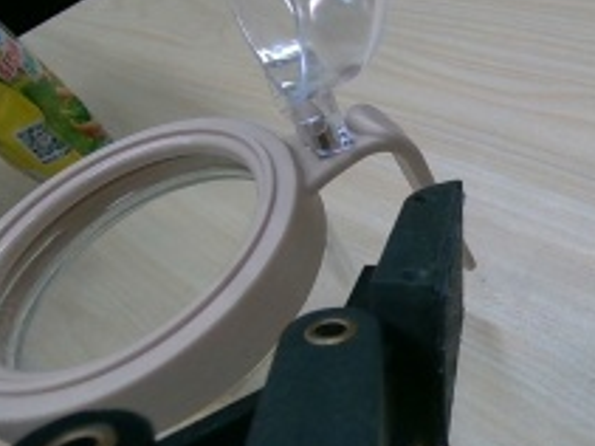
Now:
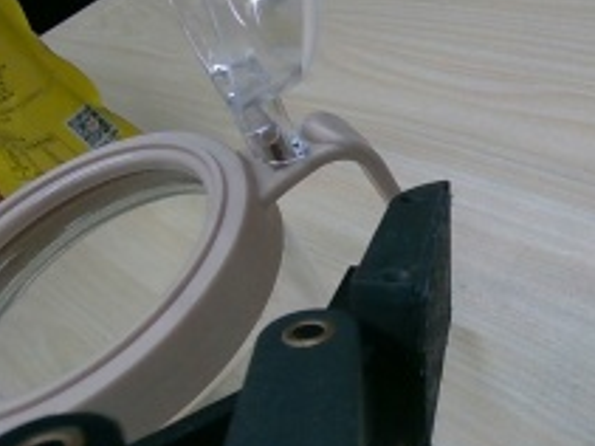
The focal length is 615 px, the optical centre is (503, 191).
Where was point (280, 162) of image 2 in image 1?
[327, 152]
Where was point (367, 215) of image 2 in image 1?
[391, 211]
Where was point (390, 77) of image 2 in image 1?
[409, 72]
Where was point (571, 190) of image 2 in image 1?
[589, 190]
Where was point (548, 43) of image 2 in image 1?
[567, 45]
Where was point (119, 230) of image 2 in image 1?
[139, 212]
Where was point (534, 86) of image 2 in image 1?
[553, 86]
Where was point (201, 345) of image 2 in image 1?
[254, 325]
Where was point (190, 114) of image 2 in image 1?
[208, 100]
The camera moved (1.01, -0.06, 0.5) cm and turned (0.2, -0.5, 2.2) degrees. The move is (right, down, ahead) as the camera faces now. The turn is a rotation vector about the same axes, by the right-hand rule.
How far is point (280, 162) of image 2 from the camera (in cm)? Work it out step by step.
Same point in image 1: (327, 152)
Lens distortion: small
Corrected for the turn = (327, 152) rotated by (-0.2, 0.5, -2.2) degrees = (332, 161)
Shift in x = 332 - 280 = 52 px
Pixels from centre = 332 - 503 = -171 px
Depth = (focal length * move right - pixels from centre * move ahead) / shift = (615 * 1.01 - (-171) * 0.5) / 52 = (621.15 - (-85.5)) / 52 = 706.65 / 52 = 13.6 cm
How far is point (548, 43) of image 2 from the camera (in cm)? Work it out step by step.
Same point in image 1: (567, 45)
Lens distortion: small
Corrected for the turn = (567, 45) rotated by (-0.2, 0.5, -2.2) degrees = (567, 45)
Shift in x = 567 - 548 = 19 px
Pixels from centre = 567 - 503 = 64 px
Depth = (focal length * move right - pixels from centre * move ahead) / shift = (615 * 1.01 - 64 * 0.5) / 19 = (621.15 - 32) / 19 = 589.15 / 19 = 31.0 cm
